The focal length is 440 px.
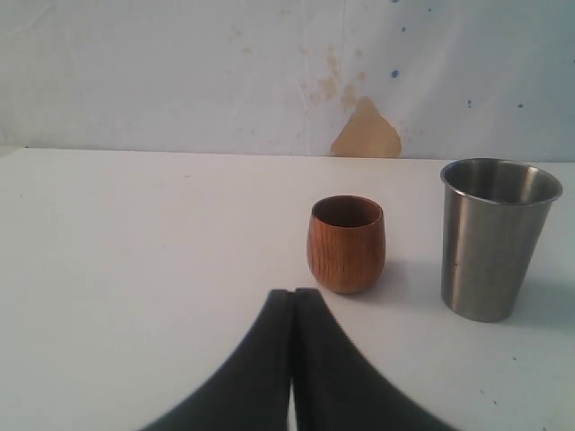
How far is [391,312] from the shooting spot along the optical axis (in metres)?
0.401

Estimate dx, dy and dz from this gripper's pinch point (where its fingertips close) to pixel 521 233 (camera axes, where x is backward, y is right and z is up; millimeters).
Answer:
(-220, 177, 3)

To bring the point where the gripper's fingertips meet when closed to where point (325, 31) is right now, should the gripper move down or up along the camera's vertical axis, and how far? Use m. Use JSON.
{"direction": "up", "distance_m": 0.260}

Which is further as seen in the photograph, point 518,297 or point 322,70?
point 322,70

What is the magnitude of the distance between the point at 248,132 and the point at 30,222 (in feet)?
1.077

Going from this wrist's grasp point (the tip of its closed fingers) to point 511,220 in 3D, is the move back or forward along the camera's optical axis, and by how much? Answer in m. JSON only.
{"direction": "forward", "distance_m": 0.212}

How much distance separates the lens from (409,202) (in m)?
0.582

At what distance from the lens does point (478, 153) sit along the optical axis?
67.3 centimetres

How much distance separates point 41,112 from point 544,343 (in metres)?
0.771

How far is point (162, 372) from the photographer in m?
0.345

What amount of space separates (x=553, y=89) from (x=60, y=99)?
2.441ft

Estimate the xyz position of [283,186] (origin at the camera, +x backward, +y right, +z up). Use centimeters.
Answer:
(-63.1, -0.3, 1.4)

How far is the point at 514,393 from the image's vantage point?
32.4 centimetres

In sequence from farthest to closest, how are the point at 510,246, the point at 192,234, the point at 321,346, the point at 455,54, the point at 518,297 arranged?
the point at 455,54 → the point at 192,234 → the point at 518,297 → the point at 510,246 → the point at 321,346

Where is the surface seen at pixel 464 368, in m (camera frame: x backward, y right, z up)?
(-0.345, 0.138, -0.134)

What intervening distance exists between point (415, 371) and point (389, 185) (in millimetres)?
326

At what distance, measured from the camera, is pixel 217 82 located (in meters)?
0.676

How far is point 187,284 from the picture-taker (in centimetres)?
43.9

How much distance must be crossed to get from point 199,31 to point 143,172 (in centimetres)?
22.5

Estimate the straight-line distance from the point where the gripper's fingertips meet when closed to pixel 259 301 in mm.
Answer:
305

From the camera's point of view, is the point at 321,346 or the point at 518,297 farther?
the point at 518,297

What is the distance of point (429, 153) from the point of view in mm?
685

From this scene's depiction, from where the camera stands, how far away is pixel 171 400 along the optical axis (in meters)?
0.323

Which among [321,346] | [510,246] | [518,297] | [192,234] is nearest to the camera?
[321,346]

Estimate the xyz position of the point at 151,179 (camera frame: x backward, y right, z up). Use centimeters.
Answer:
(-65.7, -19.9, 2.5)

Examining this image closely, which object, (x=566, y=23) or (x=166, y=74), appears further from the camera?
(x=166, y=74)

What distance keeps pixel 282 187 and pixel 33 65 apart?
17.56 inches
